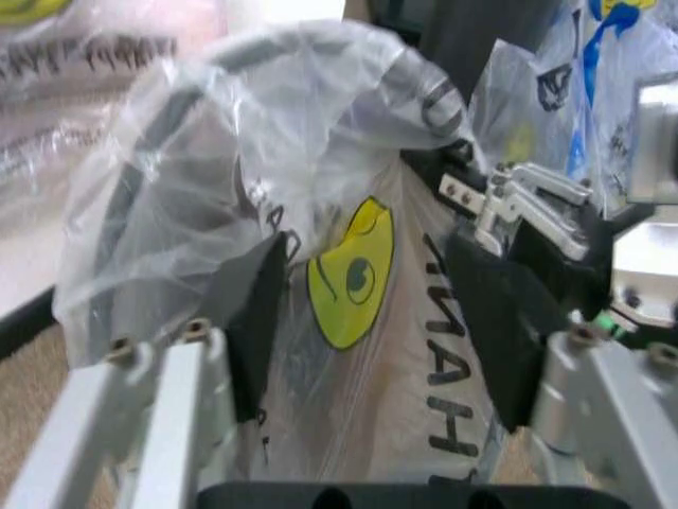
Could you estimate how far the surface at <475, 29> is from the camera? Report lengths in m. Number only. 0.64
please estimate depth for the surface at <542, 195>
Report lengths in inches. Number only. 8
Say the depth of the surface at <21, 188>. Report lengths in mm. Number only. 324
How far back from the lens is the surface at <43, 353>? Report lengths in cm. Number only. 48
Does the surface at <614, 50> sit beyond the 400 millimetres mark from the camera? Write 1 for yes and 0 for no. 1
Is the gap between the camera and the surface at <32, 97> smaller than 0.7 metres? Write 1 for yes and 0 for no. 1
